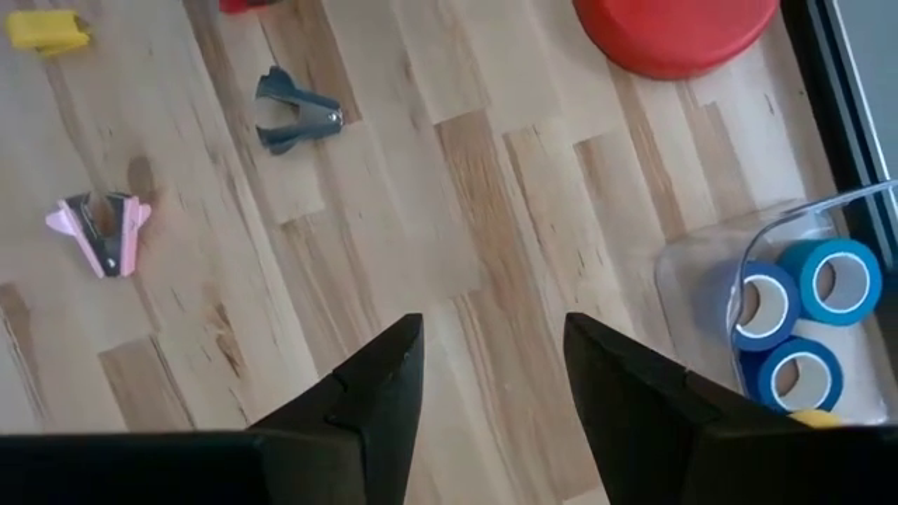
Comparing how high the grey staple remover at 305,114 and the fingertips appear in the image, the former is higher.
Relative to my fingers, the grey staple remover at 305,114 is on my left.
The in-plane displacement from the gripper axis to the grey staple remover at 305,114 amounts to 0.110 metres to the left and 0.037 metres up.
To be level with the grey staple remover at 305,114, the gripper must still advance 0.212 metres.
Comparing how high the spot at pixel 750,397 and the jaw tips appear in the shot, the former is lower.
